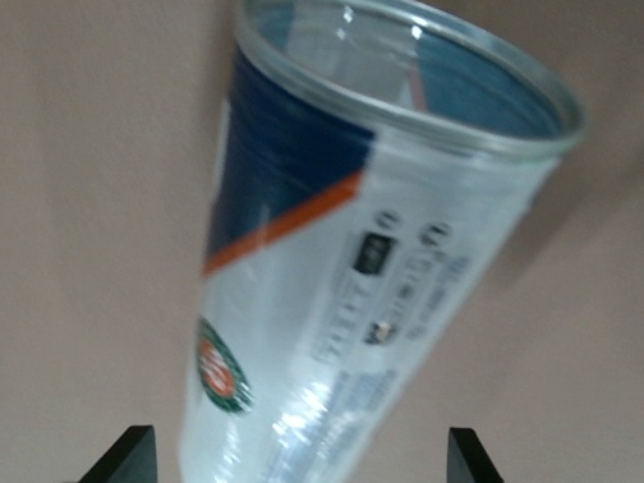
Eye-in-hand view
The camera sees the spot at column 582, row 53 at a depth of 13 cm.
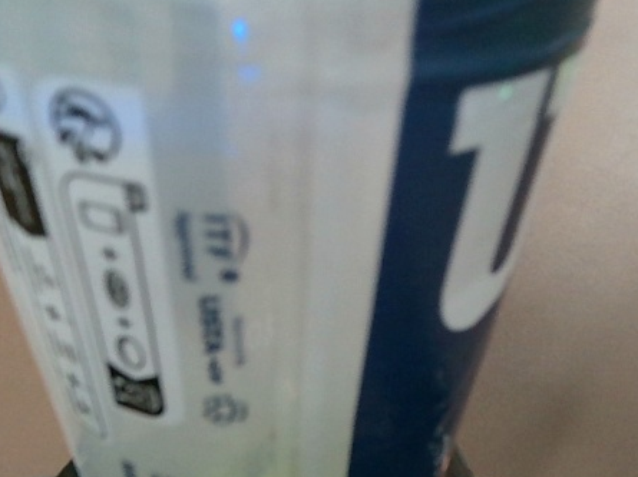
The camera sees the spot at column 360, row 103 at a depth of 6 cm.
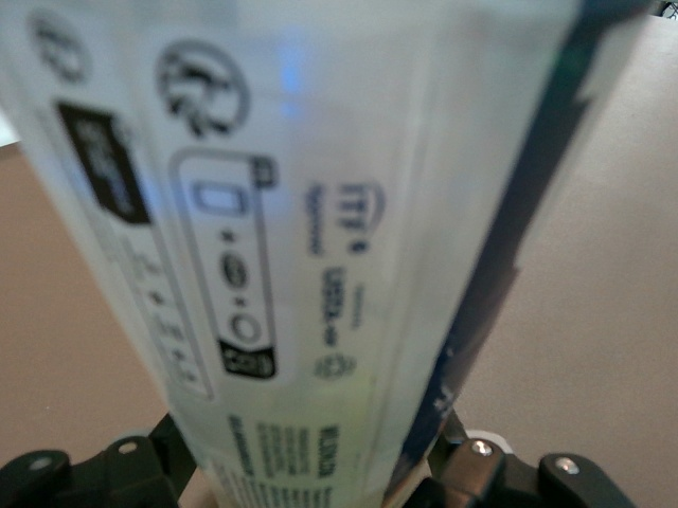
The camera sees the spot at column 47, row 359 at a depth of 22 cm.
